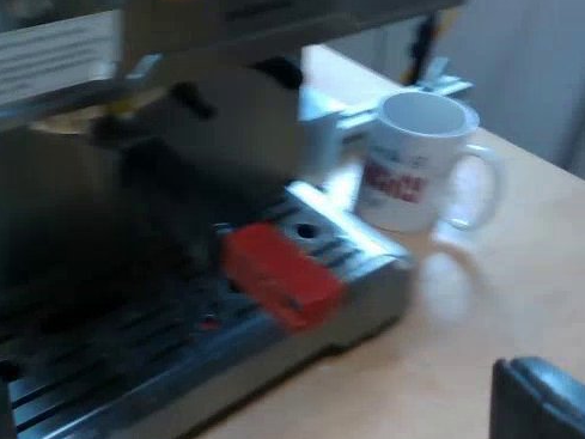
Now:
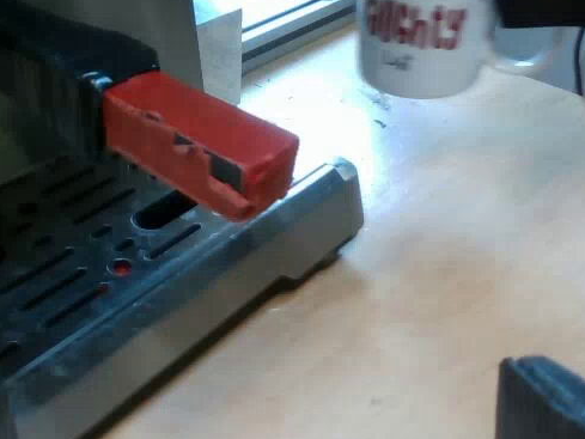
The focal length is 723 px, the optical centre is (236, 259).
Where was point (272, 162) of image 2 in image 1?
[322, 300]
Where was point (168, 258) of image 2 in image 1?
[244, 320]
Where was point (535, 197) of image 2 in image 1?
[562, 299]
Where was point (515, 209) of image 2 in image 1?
[542, 307]
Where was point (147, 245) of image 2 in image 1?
[231, 306]
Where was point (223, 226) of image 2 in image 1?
hidden
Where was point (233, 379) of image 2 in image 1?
[281, 421]
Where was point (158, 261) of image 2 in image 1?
[236, 321]
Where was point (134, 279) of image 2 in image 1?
[216, 334]
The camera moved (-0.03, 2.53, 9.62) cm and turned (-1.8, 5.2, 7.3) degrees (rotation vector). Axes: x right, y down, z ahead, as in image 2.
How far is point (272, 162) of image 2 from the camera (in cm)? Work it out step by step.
Same point in image 1: (322, 300)
Lens distortion: small
Corrected for the turn = (322, 300) rotated by (1.8, -5.2, -7.3) degrees = (259, 270)
Shift in y = 270 - 162 = 108 px
Pixels from centre = 270 - 259 = 11 px
Depth = (focal length * move down - pixels from centre * move ahead) / shift = (723 * 2.53 - 11 * 9.62) / 108 = (1829.19 - 105.82) / 108 = 1723.37 / 108 = 16.0 cm
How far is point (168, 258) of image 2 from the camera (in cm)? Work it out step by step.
Same point in image 1: (244, 320)
Lens distortion: small
Corrected for the turn = (244, 320) rotated by (1.8, -5.2, -7.3) degrees = (185, 300)
Shift in y = 300 - 258 = 42 px
Pixels from centre = 300 - 259 = 41 px
Depth = (focal length * move down - pixels from centre * move ahead) / shift = (723 * 2.53 - 41 * 9.62) / 42 = (1829.19 - 394.42) / 42 = 1434.77 / 42 = 34.2 cm
